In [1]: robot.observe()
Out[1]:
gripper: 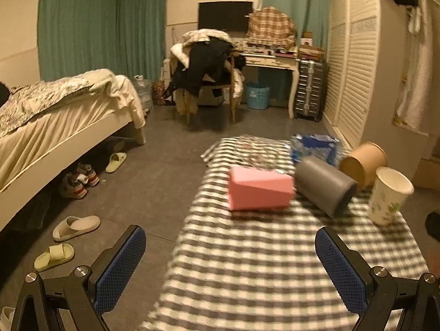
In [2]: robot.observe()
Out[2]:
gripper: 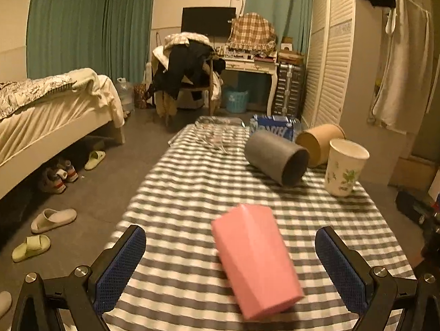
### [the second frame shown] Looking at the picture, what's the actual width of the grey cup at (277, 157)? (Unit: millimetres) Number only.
67

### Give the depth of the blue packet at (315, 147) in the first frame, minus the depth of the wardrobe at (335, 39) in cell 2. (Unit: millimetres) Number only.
-979

